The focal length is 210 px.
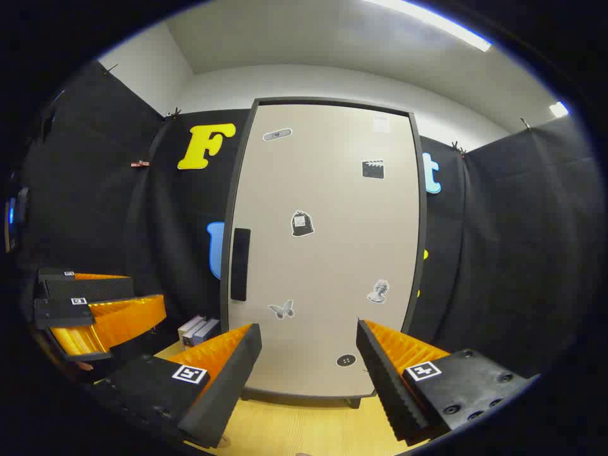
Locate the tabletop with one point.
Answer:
(303, 430)

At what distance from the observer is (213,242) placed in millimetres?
770

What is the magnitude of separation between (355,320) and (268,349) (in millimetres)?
195

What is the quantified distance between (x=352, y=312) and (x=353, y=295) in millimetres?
39

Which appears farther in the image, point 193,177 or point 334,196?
point 193,177

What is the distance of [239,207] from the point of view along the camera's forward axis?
14.96 inches

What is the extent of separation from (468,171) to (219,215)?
129.7 cm

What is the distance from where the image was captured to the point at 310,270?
13.94 inches

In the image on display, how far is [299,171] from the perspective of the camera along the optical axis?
37.3 cm

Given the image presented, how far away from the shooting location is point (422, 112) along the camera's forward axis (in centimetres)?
92.9

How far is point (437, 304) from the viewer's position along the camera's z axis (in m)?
0.771

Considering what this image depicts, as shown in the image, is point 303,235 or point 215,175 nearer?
point 303,235

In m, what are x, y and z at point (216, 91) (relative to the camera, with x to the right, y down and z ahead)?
(-0.558, -0.993, 0.923)

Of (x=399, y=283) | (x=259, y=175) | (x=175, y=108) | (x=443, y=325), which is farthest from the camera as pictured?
(x=175, y=108)

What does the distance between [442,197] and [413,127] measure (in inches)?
25.69

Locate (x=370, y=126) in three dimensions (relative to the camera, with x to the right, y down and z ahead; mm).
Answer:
(139, -243, 364)

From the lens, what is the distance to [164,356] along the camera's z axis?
1.580ft

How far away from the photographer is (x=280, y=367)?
343mm
